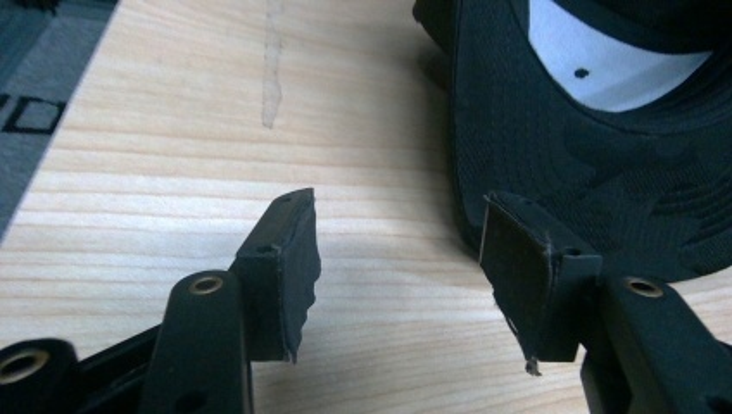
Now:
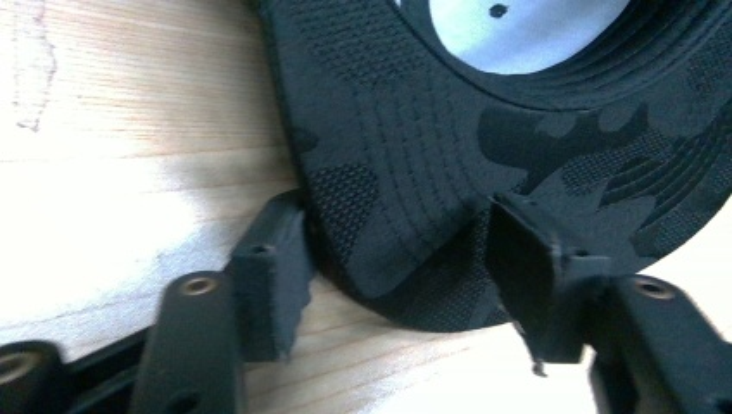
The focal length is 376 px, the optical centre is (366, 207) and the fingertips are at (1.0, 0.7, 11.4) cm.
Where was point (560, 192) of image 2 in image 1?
[619, 193]
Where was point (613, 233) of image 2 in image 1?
[659, 241]
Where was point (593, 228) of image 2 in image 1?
[643, 232]
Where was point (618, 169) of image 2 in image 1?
[670, 189]
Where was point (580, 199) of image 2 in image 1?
[635, 204]
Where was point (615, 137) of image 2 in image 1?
[669, 162]
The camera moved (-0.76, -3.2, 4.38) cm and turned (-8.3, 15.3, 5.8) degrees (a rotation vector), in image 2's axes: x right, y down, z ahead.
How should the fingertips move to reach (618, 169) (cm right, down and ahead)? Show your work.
Same point in image 1: (670, 189)
Lens distortion: small
Corrected for the turn = (670, 189) rotated by (8.3, -15.3, -5.8) degrees = (530, 118)
Disparity in x = 530 − 618 = -88 px
Pixels from centre = 530 − 366 = 164 px
Depth = (focal length × move right − pixels from centre × move ahead) / disparity = (376 × (-0.76) − 164 × 4.38) / (-88) = (-285.76 − 718.32) / (-88) = -1004.08 / (-88) = 11.4 cm
Right of the camera = (x − centre x) × depth / focal length = (618 − 366) × 11.4 / 376 = 7.6 cm
Down from the camera = (y − centre y) × depth / focal length = (169 − 207) × 11.4 / 376 = -1.2 cm
From the fingertips = (right, down, depth) − fingertips = (7.6, -1.2, 11.4) − (1.0, 0.7, 11.4) = (6.6, -1.9, 0.0) cm
Between the fingers? no
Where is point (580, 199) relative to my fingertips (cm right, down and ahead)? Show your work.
Same point in image 1: (635, 204)
Lens distortion: small
Corrected for the turn = (635, 204) rotated by (8.3, -15.3, -5.8) degrees = (504, 134)
Disparity in x = 504 − 580 = -76 px
Pixels from centre = 504 − 366 = 138 px
Depth = (focal length × move right − pixels from centre × move ahead) / disparity = (376 × (-0.76) − 138 × 4.38) / (-76) = (-285.76 − 604.44) / (-76) = -890.2 / (-76) = 11.7 cm
Right of the camera = (x − centre x) × depth / focal length = (580 − 366) × 11.7 / 376 = 6.7 cm
Down from the camera = (y − centre y) × depth / focal length = (199 − 207) × 11.7 / 376 = -0.2 cm
From the fingertips = (right, down, depth) − fingertips = (6.7, -0.2, 11.7) − (1.0, 0.7, 11.4) = (5.7, -0.9, 0.3) cm
Between the fingers? no
